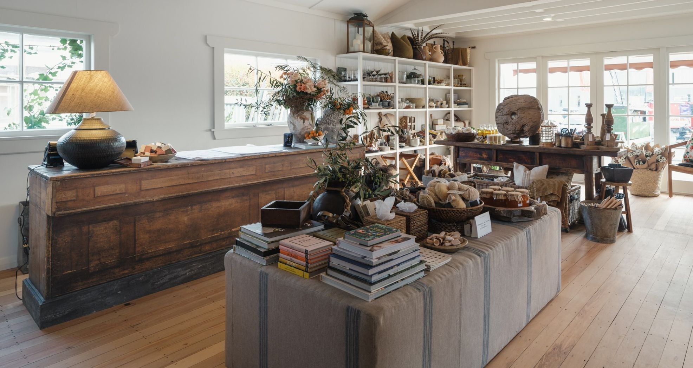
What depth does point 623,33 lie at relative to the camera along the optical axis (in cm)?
694

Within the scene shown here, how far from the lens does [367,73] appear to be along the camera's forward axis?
6.63 m

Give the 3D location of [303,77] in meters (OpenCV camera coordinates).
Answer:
(-0.39, -0.97, 4.00)

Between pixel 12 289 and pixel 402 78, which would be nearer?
pixel 12 289

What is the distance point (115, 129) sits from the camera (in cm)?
425

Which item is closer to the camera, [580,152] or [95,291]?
[95,291]

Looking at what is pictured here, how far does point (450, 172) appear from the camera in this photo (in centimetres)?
352

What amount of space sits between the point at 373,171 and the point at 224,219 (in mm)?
1621

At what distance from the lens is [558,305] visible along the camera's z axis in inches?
120

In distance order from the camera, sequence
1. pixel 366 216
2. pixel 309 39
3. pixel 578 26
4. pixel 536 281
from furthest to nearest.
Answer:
pixel 578 26
pixel 309 39
pixel 536 281
pixel 366 216

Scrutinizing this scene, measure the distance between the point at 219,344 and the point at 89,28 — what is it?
316 cm

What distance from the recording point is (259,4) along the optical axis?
17.6 ft

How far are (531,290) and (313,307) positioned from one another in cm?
160

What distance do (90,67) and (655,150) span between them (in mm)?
7406

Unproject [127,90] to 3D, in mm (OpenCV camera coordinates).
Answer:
(-2135, -909, 4305)

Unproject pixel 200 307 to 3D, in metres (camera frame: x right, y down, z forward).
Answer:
(-1.02, 0.86, 3.06)

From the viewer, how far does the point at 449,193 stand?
2.49 metres

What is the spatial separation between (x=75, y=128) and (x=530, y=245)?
117 inches

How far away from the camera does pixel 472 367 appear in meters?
2.16

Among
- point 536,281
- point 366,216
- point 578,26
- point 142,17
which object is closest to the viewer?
point 366,216

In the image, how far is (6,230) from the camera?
3.84m

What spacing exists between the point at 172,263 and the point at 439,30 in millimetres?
6263

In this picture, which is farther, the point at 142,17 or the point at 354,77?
the point at 354,77
